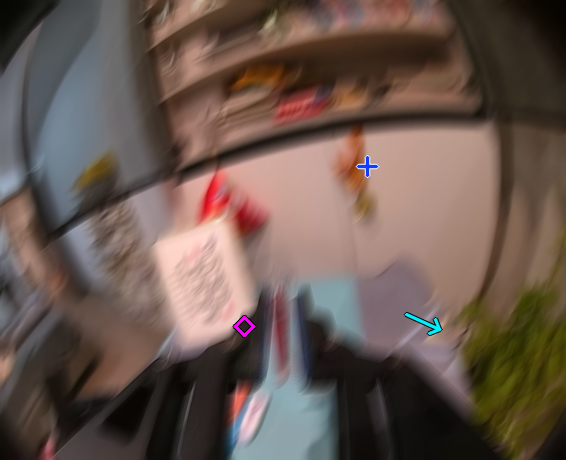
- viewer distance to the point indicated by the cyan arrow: 0.28 m.
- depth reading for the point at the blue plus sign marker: 0.52 m.
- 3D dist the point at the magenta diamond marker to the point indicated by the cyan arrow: 0.36 m.
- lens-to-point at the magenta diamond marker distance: 0.09 m.
